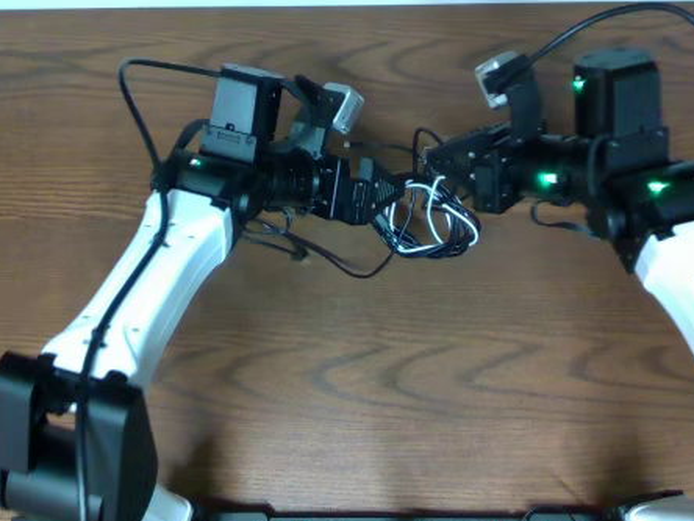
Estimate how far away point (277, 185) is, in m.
0.668
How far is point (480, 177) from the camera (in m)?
0.668
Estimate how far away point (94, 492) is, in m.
0.438
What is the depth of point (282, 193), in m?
0.676
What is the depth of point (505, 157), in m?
0.629
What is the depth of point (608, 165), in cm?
55.7
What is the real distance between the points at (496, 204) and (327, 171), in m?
0.167
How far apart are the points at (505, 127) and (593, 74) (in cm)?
11.9
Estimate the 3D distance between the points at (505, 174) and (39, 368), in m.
0.412
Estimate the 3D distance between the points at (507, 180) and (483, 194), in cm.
2.4
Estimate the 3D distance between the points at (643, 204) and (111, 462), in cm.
39.8
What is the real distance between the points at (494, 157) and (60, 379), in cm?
39.0
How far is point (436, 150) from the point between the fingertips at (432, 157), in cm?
1.3
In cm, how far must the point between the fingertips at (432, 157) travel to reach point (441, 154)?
1.7
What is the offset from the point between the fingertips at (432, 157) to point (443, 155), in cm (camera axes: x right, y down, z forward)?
0.9, 0.1, -1.6
